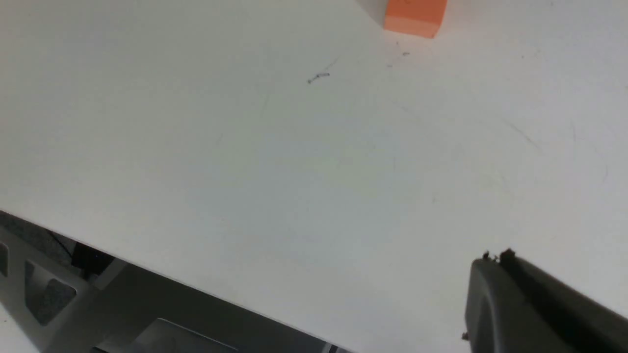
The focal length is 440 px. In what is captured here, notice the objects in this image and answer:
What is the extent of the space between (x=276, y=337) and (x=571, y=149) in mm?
252

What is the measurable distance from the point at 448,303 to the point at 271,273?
5.12 inches

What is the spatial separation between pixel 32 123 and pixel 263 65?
7.42 inches

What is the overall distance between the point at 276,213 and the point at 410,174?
4.01 inches

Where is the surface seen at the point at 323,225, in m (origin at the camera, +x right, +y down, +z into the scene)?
(0.000, 0.030, 0.327)

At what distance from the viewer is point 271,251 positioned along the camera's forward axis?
0.332m

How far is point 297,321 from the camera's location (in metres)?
0.334

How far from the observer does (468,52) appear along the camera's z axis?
0.309m

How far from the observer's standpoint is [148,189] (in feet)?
1.118

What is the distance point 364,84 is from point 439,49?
0.056 metres

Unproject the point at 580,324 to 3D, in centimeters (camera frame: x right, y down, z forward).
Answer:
(4.7, 2.6, 8.2)

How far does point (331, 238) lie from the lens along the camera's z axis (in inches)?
12.85

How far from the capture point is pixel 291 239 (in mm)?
330

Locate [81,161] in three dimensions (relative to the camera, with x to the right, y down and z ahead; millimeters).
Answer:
(-187, -18, 346)

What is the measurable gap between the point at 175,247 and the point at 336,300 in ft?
0.424

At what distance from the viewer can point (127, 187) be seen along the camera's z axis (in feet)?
1.124

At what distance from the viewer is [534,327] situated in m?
0.083

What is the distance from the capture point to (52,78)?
34.3 cm
